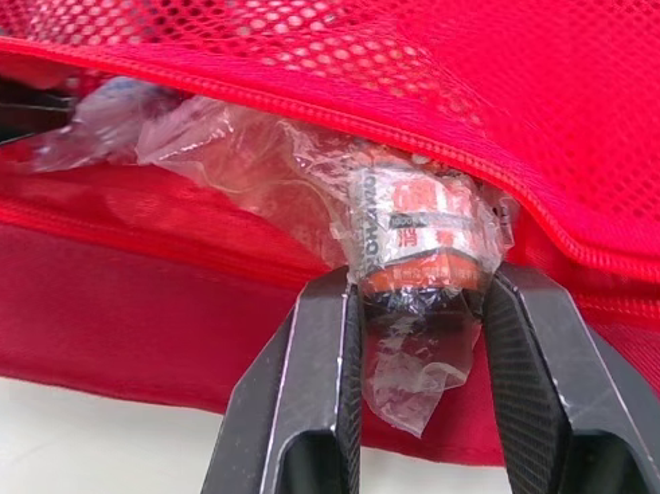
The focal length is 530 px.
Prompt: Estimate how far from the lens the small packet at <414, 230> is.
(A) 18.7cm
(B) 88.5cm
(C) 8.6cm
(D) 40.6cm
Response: (C)

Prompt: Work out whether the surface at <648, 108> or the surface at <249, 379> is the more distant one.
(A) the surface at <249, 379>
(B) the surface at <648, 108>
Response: (B)

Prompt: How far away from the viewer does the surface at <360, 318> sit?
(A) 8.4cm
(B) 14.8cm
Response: (A)

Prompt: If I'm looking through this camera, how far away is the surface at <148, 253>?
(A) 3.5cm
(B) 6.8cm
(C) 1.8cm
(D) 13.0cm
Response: (D)

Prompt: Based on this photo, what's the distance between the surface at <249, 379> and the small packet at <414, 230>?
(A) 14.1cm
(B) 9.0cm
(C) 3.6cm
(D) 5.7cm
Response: (C)

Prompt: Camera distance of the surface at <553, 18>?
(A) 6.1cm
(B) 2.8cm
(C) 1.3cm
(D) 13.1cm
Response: (D)

